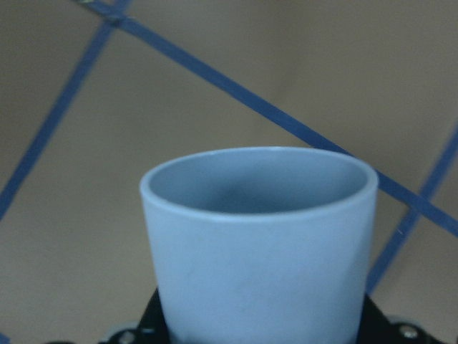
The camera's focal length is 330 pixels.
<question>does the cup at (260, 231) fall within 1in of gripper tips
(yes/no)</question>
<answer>no</answer>
